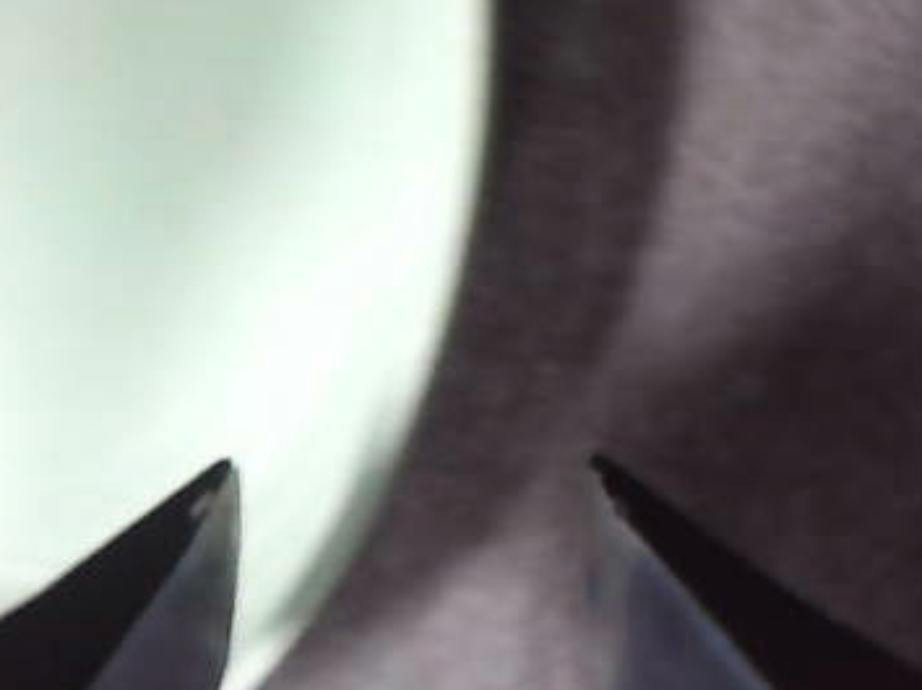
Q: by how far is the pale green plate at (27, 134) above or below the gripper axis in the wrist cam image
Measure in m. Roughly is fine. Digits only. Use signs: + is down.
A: -0.02
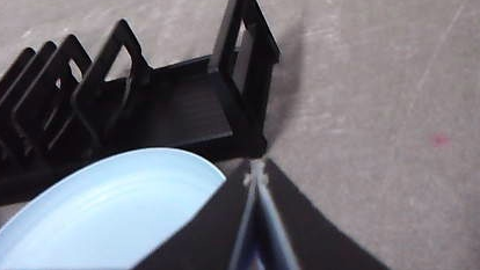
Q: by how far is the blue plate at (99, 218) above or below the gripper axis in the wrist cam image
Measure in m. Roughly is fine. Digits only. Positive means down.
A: 0.13
